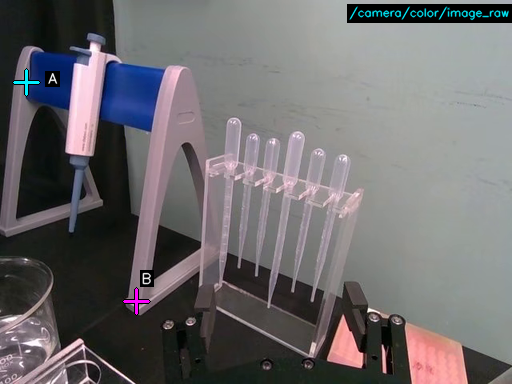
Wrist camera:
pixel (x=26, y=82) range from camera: 43.7 cm
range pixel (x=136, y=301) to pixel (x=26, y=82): 34.2 cm
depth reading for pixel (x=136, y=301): 36.7 cm
